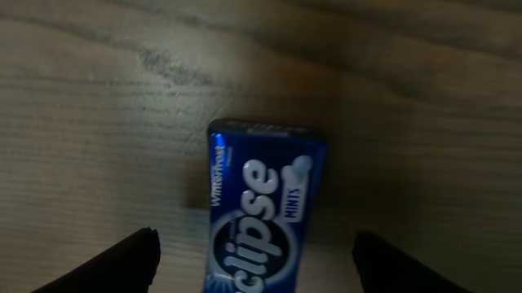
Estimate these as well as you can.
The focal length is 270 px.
> fingers to the blue mint pack at 265,203 how far
(Unit: cm)
The blue mint pack at 265,203 is 2.0 cm away.
